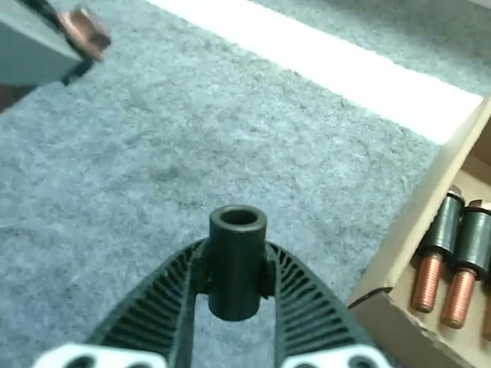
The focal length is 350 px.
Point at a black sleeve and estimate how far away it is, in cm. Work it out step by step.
Location: (236, 257)
Edge pixels: (235, 205), (237, 320)
Span in the image = √((237 − 235)² + (320 − 205)²) = 115 px
True span ≈ 3.8 cm
Distance from the camera = focal length × true span / span in the image = 350 × 3.8 / 115 = 11.6 cm
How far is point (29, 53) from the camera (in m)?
0.081
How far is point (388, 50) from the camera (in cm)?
29.1
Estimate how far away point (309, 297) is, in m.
0.094
